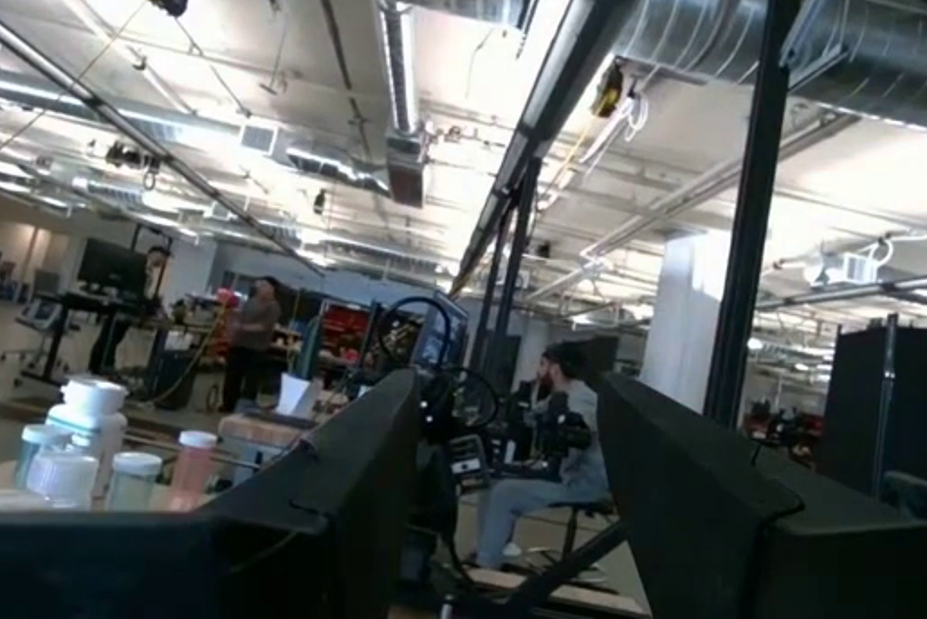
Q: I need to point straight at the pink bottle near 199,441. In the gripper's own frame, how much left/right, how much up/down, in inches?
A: left by 8.4 in and down by 7.8 in
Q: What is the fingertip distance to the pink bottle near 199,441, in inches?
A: ~16.0 in
